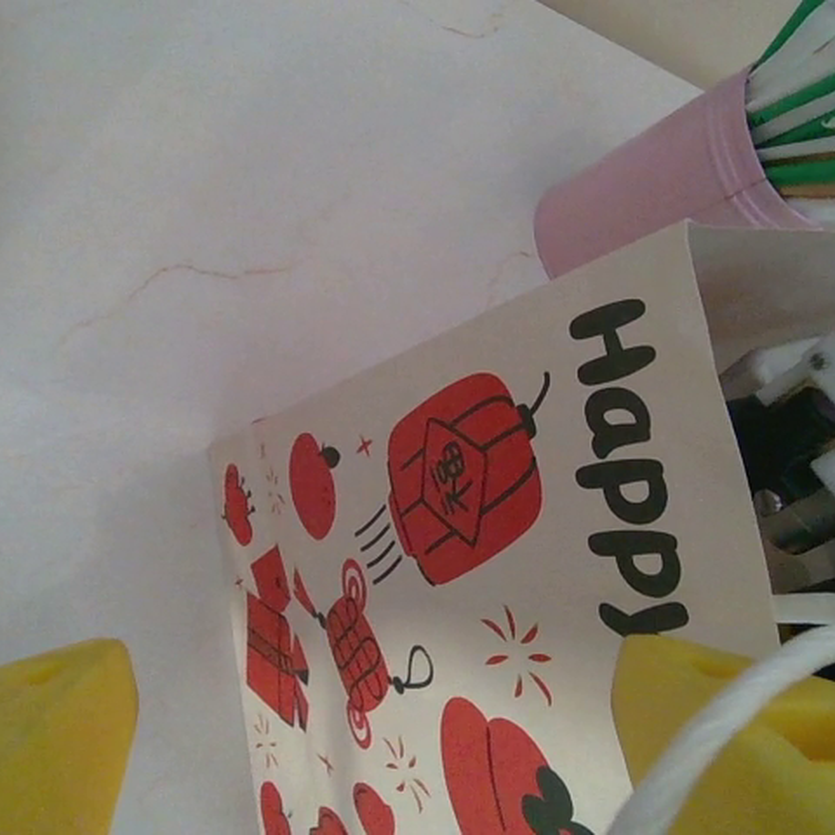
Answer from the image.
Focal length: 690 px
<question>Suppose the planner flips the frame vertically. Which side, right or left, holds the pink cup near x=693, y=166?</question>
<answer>right</answer>
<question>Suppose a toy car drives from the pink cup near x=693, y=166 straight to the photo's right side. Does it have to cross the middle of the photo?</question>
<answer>no</answer>
